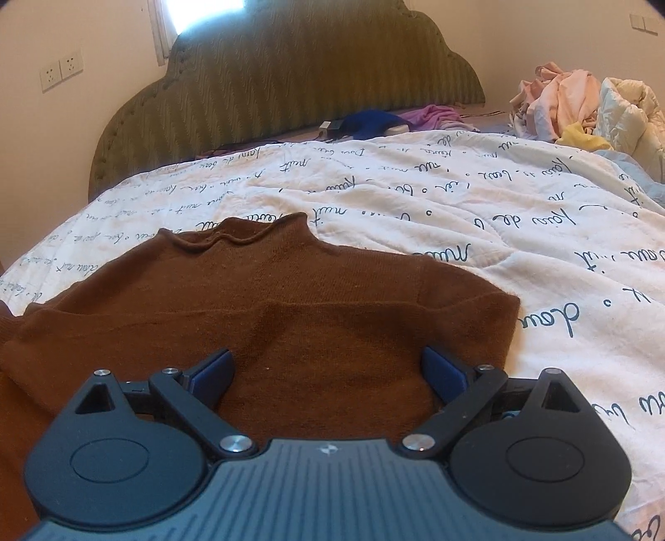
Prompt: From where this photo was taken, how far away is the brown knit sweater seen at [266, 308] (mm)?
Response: Roughly 168 mm

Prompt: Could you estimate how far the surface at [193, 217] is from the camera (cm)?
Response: Roughly 32.5 cm

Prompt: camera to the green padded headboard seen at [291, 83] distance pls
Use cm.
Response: Roughly 103.1 cm

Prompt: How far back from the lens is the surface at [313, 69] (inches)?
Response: Roughly 41.2 in

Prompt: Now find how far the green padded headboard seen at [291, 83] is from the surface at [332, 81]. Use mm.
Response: Roughly 192 mm

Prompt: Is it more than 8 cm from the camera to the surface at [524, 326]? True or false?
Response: True

